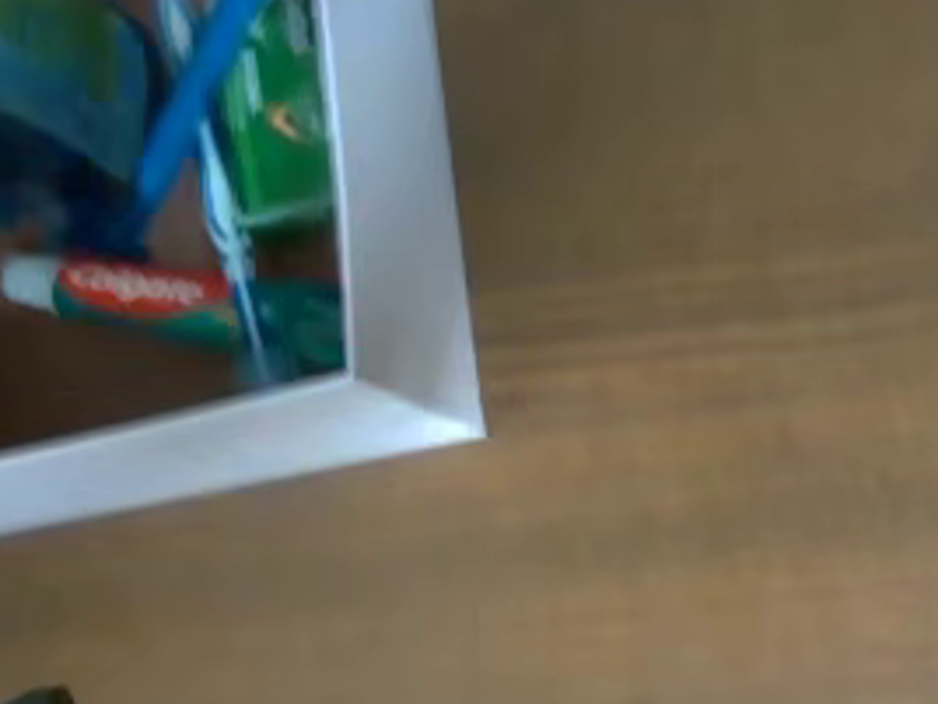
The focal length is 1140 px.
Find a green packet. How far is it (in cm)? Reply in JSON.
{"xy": [271, 96], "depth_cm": 36.3}
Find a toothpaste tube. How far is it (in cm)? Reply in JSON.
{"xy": [176, 302], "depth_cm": 36.4}
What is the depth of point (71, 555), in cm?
37.4
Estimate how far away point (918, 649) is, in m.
0.314
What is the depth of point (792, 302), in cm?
34.3
